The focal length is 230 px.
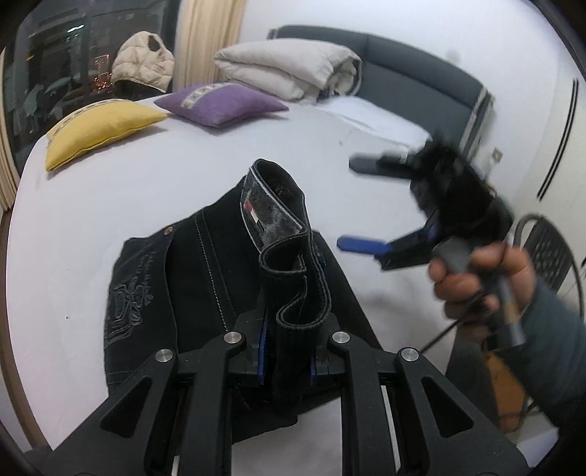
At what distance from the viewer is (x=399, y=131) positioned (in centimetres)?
119.5

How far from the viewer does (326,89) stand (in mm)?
1379

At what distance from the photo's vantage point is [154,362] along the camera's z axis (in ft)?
0.21

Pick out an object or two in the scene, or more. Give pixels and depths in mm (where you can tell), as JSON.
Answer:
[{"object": "puffy jacket", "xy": [144, 60]}, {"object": "yellow cushion", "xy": [99, 128]}, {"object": "dark headboard", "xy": [421, 77], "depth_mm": 1181}, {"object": "folded beige duvet", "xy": [289, 71], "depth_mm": 1219}, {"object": "chair", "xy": [549, 252]}, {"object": "white bed", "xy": [110, 190], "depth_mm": 431}]

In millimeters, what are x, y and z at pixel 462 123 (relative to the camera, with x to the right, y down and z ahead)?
(1293, -852, 1142)

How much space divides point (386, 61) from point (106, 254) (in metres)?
2.06

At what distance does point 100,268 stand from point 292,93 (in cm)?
147.9

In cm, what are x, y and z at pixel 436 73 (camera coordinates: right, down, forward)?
(113.8, -126.4, 109.5)

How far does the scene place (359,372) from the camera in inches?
2.51

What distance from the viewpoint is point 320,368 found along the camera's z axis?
2.83 inches

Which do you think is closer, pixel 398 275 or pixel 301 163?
pixel 398 275

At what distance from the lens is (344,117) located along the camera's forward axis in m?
1.24

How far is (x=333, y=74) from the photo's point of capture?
135.9 cm

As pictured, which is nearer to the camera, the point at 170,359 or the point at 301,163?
the point at 170,359

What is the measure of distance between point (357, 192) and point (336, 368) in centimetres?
59.2

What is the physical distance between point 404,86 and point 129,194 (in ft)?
6.10

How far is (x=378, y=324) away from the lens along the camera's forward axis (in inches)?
13.63

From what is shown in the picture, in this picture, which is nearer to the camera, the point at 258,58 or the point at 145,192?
the point at 145,192
